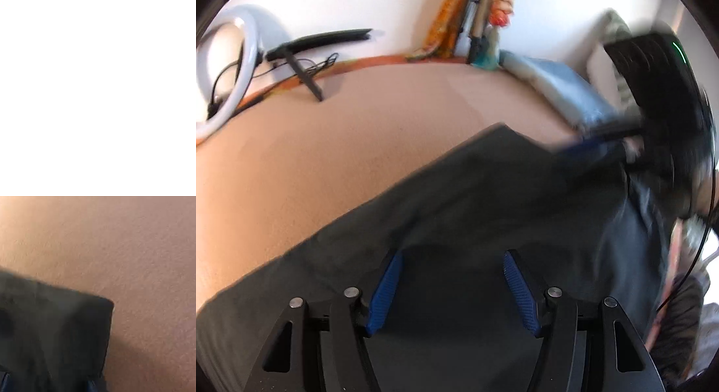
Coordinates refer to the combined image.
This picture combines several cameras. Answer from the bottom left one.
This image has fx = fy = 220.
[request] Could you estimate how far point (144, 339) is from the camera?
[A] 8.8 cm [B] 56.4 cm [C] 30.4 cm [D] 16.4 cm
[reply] [D]
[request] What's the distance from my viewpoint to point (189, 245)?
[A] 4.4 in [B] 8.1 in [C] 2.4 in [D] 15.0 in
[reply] [B]
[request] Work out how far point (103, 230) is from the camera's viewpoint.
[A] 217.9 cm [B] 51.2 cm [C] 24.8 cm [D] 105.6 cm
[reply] [C]
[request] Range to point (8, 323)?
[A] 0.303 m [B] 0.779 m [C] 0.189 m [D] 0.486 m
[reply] [C]
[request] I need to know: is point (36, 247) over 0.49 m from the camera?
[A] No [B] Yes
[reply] [A]
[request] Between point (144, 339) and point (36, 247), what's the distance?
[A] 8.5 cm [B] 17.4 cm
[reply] [B]
